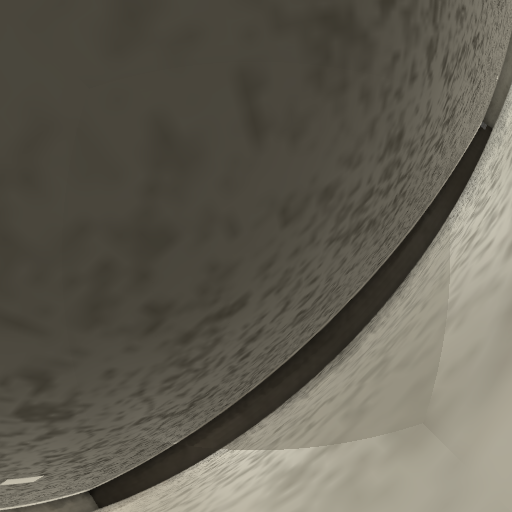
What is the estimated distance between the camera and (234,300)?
23.2 cm

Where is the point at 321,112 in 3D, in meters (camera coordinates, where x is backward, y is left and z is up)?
(-0.134, -0.041, 0.091)

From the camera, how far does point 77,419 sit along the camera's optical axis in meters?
0.179

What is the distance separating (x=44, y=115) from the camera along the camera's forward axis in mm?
49

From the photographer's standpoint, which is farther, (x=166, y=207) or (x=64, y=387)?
(x=64, y=387)

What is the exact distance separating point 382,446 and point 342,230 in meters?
0.275

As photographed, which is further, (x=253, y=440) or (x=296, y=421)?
(x=253, y=440)

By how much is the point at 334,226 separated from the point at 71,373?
0.300 m

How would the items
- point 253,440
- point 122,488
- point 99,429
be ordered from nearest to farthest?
point 99,429 → point 253,440 → point 122,488

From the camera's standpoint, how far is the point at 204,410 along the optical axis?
612 mm

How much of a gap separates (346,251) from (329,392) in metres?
0.230

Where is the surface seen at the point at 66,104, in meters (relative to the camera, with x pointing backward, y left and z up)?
(-0.052, 0.061, 0.048)

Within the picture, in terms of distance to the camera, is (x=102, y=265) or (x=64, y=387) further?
(x=64, y=387)

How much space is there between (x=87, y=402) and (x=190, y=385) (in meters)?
0.186

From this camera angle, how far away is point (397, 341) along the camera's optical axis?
213 millimetres

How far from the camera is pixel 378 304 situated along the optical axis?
1064 mm

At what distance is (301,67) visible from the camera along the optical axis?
0.100 metres

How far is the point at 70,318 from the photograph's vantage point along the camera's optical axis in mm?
108

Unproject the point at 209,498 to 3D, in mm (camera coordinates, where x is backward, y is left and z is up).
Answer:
(-151, 44, -230)

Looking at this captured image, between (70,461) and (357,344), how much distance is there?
0.729 metres

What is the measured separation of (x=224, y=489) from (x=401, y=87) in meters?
0.422

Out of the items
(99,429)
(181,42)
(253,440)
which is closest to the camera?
(181,42)

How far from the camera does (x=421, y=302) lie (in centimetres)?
25.2
